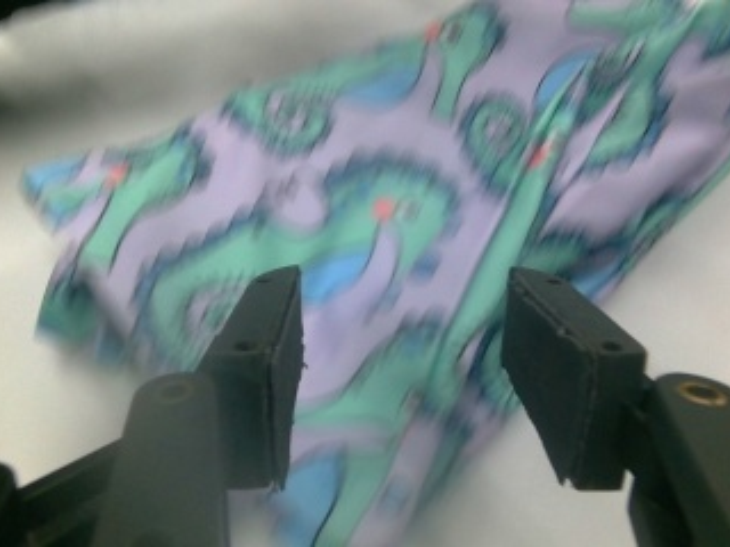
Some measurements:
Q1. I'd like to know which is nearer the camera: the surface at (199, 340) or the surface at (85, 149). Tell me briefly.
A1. The surface at (199, 340) is nearer the lens.

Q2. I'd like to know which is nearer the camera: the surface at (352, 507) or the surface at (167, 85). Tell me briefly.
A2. The surface at (352, 507) is nearer the lens.

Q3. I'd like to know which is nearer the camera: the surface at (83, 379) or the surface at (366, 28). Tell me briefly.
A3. The surface at (83, 379) is nearer the lens.

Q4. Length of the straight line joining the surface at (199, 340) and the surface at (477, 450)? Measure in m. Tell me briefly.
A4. Just about 0.093 m.

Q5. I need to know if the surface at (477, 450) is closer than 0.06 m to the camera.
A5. no

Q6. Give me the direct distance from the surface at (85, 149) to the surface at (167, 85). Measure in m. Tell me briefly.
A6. 0.055 m

